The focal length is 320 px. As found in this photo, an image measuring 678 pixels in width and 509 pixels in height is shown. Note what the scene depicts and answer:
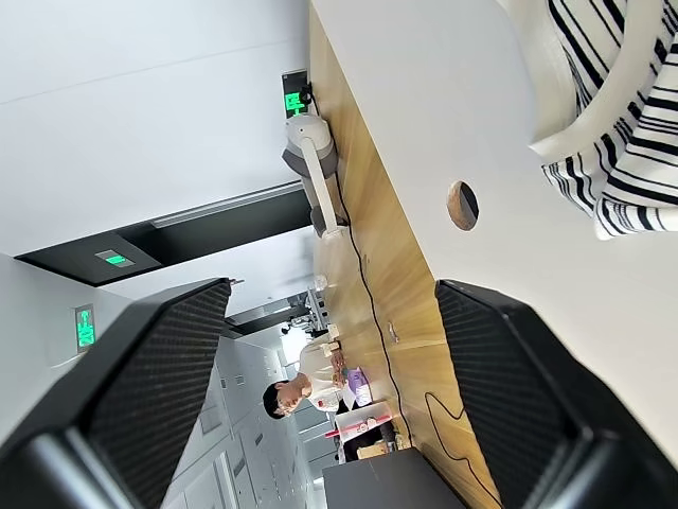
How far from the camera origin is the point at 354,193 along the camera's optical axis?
0.643m

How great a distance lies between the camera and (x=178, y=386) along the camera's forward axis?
0.236 feet

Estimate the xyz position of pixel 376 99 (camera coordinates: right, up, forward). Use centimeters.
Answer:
(4.5, 21.9, 40.7)

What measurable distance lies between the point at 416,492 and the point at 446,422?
0.570 feet

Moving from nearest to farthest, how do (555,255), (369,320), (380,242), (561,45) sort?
1. (561,45)
2. (555,255)
3. (380,242)
4. (369,320)

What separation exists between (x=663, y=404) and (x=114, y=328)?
0.845ft

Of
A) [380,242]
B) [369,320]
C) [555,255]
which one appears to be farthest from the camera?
[369,320]

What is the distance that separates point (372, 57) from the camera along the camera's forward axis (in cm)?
38.4

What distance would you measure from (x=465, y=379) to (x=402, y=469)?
0.697m

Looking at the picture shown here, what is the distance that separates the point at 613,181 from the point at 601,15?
0.252ft

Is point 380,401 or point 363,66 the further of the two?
point 380,401

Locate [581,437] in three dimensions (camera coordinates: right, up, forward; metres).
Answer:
(0.035, -0.024, 0.047)

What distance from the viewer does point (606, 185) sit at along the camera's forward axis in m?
0.155

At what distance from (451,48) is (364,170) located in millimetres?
289

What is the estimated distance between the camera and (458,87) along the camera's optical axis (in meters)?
0.259

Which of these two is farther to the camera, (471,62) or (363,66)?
(363,66)

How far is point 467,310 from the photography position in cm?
8.3

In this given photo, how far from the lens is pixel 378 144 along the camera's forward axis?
0.441 m

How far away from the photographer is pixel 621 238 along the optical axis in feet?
0.568

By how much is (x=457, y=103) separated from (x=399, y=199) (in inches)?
6.62

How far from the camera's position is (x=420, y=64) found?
299mm

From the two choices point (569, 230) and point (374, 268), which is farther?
point (374, 268)

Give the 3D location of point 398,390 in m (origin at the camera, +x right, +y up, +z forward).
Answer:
(0.138, -0.282, 0.759)
